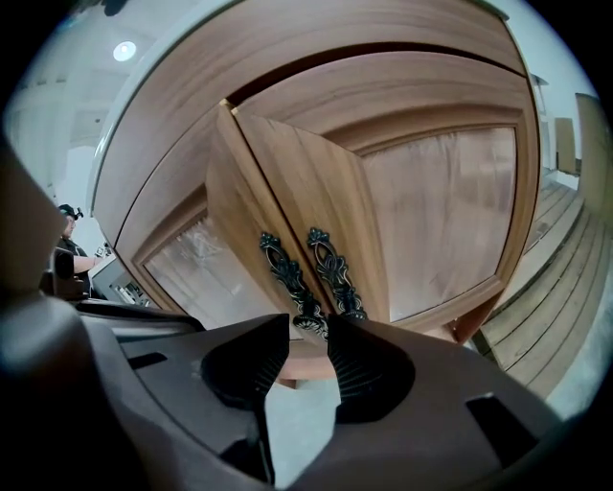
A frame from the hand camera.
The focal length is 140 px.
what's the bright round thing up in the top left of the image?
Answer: a ceiling light
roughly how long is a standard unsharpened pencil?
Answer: about 19 cm
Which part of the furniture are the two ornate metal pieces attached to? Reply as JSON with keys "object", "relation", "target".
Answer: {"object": "ornate metal handles", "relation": "on", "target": "wooden cabinet doors"}
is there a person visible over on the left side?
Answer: yes, wearing a dark cap
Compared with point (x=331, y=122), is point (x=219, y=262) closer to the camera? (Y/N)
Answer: N.
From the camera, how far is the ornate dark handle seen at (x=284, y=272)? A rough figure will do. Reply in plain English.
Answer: 10 centimetres.
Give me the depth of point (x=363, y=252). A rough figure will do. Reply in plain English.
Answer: It's roughly 9 centimetres from the lens.
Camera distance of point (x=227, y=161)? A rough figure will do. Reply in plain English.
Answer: It's roughly 7 centimetres from the lens.
